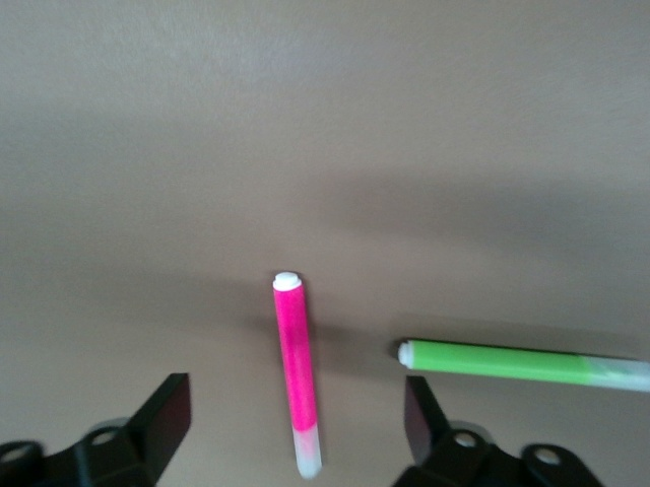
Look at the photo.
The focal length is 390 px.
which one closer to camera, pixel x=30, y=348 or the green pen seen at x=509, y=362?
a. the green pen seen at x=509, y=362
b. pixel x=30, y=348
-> a. the green pen seen at x=509, y=362
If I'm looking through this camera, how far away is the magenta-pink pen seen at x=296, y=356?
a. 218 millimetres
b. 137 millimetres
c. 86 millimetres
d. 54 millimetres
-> a. 218 millimetres
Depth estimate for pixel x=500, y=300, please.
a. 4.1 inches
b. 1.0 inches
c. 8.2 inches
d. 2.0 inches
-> c. 8.2 inches
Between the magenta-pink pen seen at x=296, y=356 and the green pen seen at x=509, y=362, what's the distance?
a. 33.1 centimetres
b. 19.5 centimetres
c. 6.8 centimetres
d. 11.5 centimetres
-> d. 11.5 centimetres
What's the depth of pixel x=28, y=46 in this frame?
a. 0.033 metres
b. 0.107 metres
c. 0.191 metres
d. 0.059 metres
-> c. 0.191 metres
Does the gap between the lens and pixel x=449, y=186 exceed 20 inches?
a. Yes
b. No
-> b. No
